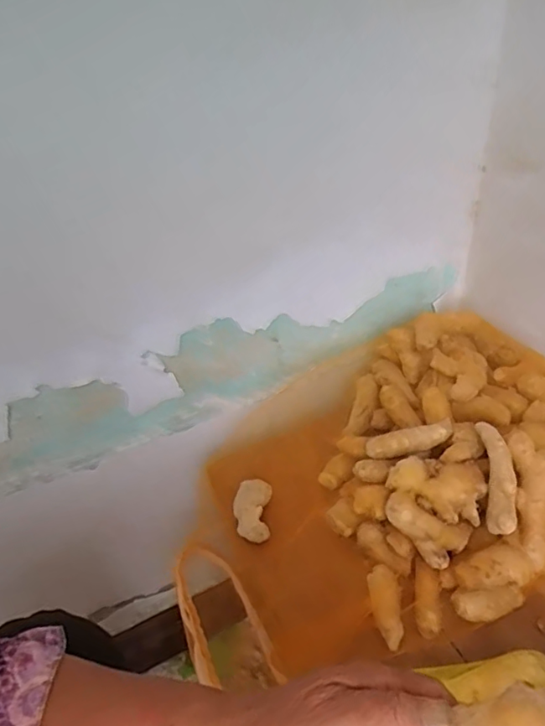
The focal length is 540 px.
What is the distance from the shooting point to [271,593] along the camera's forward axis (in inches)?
19.51

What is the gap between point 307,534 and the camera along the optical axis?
51.9 cm

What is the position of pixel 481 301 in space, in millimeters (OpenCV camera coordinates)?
(288, -85, 748)

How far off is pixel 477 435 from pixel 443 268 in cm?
27.9

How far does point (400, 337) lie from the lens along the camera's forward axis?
0.666m

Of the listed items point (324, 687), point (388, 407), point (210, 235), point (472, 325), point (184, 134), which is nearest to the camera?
point (324, 687)

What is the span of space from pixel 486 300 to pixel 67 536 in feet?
2.099

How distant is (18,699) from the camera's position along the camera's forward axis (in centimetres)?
30.6

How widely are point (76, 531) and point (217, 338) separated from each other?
0.324 meters

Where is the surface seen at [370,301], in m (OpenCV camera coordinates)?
(0.125, -0.079, 0.694)

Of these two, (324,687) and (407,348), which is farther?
(407,348)

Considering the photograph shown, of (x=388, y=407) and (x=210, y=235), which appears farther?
(x=388, y=407)

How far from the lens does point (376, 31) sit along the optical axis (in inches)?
17.08

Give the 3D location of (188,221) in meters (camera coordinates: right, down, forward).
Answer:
(-0.071, -0.119, 0.460)

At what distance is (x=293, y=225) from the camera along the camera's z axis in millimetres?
549

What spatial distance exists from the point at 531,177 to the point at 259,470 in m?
0.470

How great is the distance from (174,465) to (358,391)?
10.10 inches

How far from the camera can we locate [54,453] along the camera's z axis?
0.624 metres

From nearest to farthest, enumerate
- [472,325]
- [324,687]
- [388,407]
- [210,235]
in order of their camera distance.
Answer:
[324,687], [210,235], [388,407], [472,325]

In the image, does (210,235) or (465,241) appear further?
(465,241)

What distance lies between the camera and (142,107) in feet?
0.870

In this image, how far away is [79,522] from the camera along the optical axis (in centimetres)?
70.1
